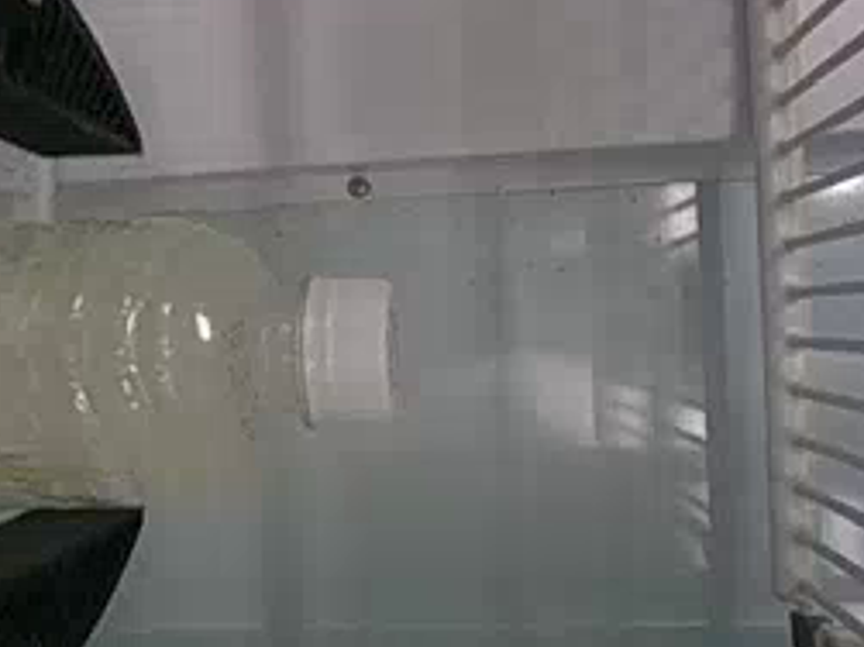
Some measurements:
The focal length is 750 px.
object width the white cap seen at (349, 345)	0.017 m
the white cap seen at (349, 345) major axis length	0.027 m
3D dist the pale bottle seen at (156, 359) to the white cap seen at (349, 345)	0.037 m
